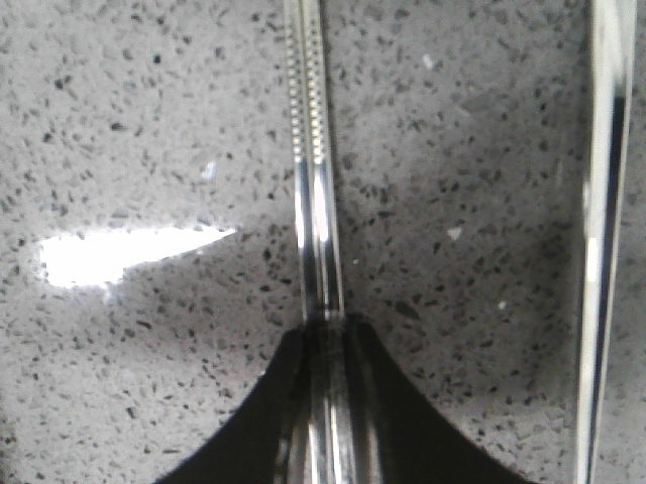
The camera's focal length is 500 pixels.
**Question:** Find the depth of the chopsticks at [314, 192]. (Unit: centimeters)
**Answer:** 11.4 centimeters.

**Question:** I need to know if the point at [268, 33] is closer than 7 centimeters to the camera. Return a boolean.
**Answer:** False

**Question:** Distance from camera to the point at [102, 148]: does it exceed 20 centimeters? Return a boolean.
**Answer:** False

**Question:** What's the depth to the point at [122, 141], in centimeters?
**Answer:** 11.1 centimeters.

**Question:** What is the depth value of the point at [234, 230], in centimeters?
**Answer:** 11.6 centimeters.

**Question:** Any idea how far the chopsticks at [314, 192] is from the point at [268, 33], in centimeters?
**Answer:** 3.5 centimeters.

